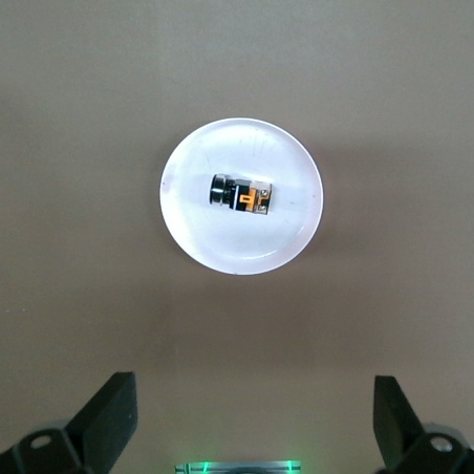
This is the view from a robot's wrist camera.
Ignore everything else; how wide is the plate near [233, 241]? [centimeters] About 18.5 cm.
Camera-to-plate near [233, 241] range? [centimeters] About 50.0 cm.
